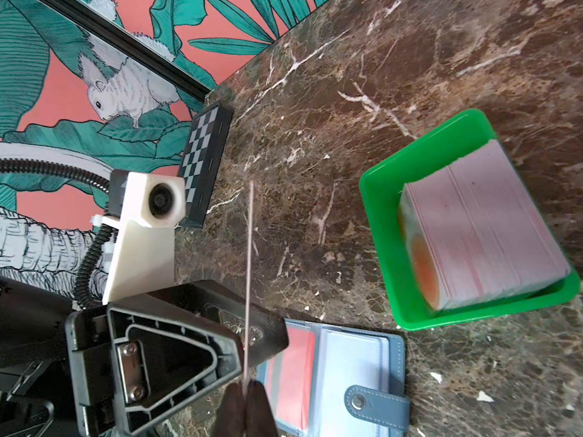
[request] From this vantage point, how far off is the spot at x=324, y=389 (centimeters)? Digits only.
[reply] 27.7
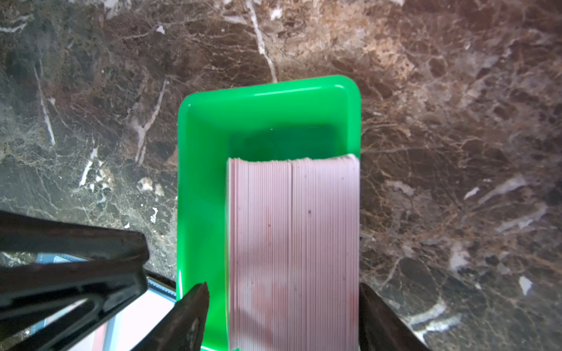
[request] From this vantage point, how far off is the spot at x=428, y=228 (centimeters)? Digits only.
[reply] 11.5
